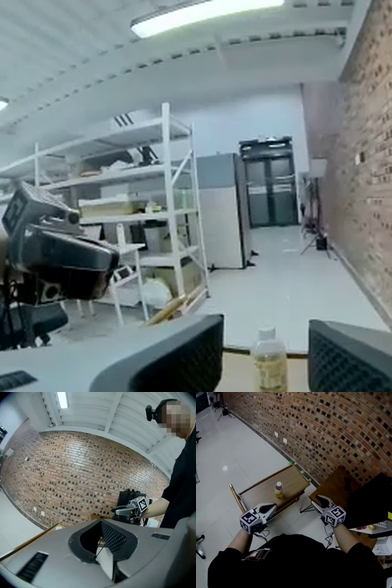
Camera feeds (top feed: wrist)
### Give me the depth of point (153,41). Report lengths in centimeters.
245 centimeters

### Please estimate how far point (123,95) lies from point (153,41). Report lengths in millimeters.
966 millimeters

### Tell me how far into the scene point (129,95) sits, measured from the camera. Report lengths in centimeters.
316 centimeters

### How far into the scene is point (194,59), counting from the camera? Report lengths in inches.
107 inches

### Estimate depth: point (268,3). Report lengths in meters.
1.35 meters

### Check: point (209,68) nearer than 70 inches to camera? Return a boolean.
False

